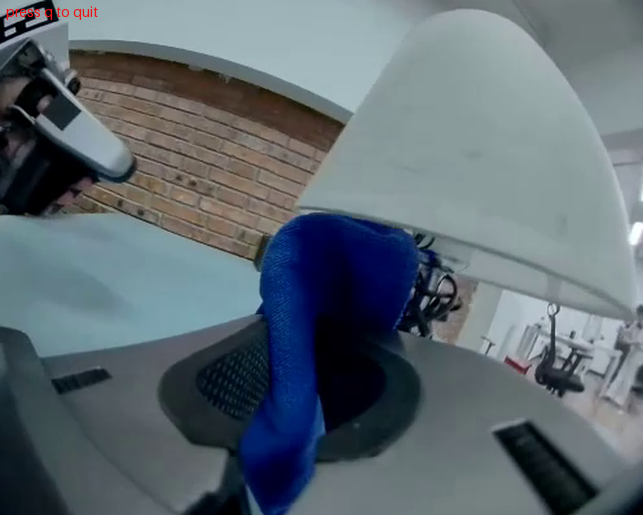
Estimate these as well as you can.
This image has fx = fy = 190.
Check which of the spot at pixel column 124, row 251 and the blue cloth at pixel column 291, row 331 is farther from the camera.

The spot at pixel column 124, row 251.

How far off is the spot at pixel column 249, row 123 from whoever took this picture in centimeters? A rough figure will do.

Around 63 centimetres.

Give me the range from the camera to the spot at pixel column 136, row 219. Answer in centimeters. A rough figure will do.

Around 56 centimetres.

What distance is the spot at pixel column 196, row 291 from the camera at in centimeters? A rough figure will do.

Around 36 centimetres.

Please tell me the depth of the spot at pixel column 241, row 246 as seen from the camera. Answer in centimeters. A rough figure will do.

Around 73 centimetres.

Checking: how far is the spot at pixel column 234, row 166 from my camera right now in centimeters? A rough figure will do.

Around 65 centimetres.

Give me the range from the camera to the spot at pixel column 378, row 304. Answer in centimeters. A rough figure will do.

Around 10 centimetres.

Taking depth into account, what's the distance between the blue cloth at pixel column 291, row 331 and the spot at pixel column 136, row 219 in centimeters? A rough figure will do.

Around 86 centimetres.

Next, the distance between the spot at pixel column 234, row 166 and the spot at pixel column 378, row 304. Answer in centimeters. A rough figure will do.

Around 76 centimetres.

